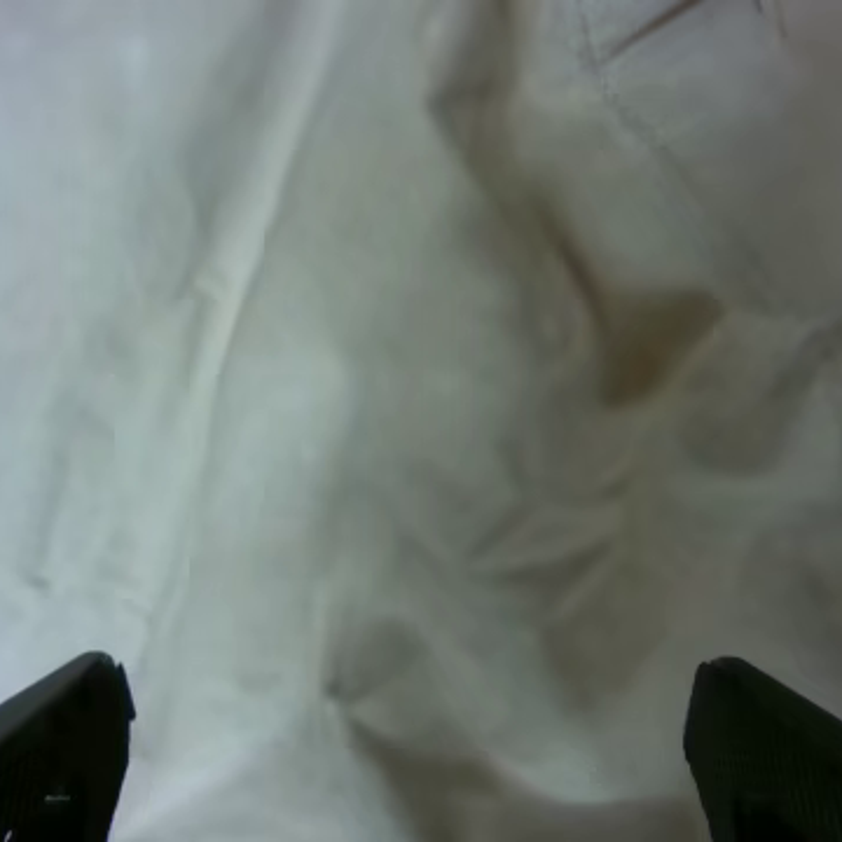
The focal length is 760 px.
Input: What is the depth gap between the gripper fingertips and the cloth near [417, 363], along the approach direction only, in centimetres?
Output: Approx. 8.0 centimetres.
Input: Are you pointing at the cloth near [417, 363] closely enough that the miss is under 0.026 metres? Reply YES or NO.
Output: YES.
